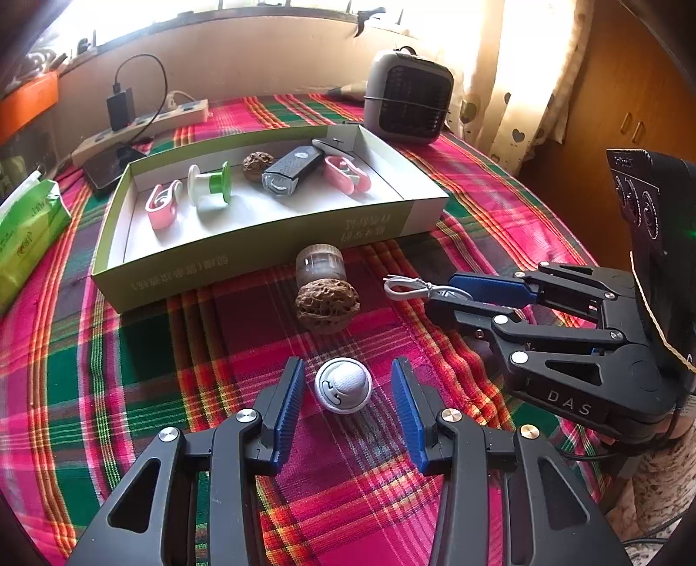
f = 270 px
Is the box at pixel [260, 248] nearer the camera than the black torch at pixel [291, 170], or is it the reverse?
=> That would be the box.
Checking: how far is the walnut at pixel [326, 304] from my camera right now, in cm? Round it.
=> The camera is 12 centimetres from the walnut at pixel [326, 304].
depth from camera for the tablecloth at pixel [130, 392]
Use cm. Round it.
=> 10 centimetres, roughly.
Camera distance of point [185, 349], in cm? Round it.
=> Depth: 12 centimetres.
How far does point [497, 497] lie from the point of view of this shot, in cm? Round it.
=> I'd say 10 centimetres.
